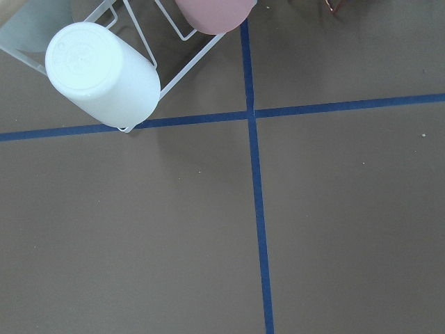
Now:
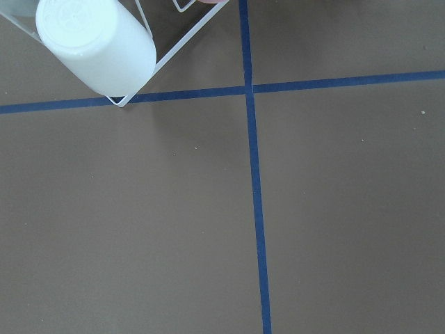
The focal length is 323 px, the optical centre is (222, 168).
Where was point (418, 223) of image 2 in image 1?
[421, 245]
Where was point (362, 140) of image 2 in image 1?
[363, 163]
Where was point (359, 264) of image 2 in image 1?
[362, 286]
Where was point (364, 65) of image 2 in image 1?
[364, 89]
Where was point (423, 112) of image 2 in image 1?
[423, 135]
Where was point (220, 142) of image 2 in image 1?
[223, 166]
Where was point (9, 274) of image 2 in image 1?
[19, 296]
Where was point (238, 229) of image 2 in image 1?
[242, 252]
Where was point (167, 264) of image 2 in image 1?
[172, 287]
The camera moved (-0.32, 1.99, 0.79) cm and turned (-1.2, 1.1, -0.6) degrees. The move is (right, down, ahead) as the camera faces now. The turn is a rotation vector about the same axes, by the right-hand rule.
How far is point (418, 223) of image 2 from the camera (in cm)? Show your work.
Match in image 1: (421, 245)
Lens distortion: small
Without the rotation = (421, 245) rotated by (1.2, -1.1, 0.6) degrees = (411, 239)
Parallax in y = 239 − 223 = 16 px
Pixels from centre = 239 − 168 = 71 px
Depth = (focal length × move down − pixels from centre × move ahead) ÷ parallax = (323 × 1.99 − 71 × 0.79) ÷ 16 = (642.77 − 56.09) ÷ 16 = 586.68 ÷ 16 = 36.7 cm
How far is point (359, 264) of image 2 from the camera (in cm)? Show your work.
Match in image 1: (362, 286)
Lens distortion: small
Without the rotation = (362, 286) rotated by (1.2, -1.1, 0.6) degrees = (353, 279)
Parallax in y = 279 − 264 = 15 px
Pixels from centre = 279 − 168 = 111 px
Depth = (focal length × move down − pixels from centre × move ahead) ÷ parallax = (323 × 1.99 − 111 × 0.79) ÷ 15 = (642.77 − 87.69) ÷ 15 = 555.08 ÷ 15 = 37.0 cm
